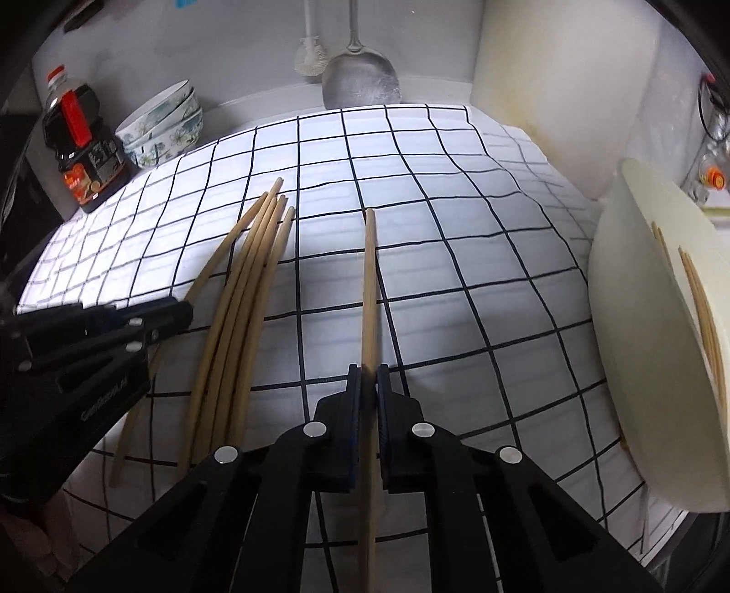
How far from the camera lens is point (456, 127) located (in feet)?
0.806

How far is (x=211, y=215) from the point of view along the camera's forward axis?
0.199m

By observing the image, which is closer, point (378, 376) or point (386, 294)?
point (378, 376)

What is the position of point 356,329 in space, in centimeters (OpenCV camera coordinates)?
(-0.5, 1.0, 14.3)

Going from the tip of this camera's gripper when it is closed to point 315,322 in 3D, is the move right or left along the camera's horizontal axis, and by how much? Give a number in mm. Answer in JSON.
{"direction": "left", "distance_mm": 27}

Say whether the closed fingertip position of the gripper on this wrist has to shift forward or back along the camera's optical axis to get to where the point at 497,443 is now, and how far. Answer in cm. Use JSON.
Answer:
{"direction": "back", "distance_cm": 2.0}

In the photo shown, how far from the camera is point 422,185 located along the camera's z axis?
0.204m

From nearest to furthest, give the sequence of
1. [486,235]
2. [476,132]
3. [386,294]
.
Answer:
1. [386,294]
2. [486,235]
3. [476,132]

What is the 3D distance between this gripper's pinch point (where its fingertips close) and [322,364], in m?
0.025

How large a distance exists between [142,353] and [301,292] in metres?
0.093

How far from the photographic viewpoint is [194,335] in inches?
5.61

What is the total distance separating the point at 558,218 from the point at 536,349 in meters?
0.134

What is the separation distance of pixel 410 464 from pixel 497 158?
0.289 meters

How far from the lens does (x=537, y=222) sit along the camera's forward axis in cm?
17.7

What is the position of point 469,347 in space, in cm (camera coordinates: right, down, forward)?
(5.3, 1.9, 13.6)

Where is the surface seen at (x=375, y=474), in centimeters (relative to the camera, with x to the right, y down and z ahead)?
(0.4, 7.0, 10.6)

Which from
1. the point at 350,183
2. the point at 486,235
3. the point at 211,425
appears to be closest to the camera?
the point at 211,425

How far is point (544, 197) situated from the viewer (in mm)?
203

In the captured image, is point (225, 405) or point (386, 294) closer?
point (225, 405)

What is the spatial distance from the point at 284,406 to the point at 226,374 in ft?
0.116

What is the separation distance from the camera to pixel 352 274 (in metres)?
0.161

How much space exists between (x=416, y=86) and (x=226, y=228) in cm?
36.1

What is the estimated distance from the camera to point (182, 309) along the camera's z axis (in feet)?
0.434

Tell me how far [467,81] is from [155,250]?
0.485m

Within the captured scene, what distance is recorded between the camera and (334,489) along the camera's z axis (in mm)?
65

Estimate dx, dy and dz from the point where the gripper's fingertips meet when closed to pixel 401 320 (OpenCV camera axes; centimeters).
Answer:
(1.7, -3.1, 1.6)

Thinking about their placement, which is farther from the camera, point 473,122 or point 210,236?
point 473,122
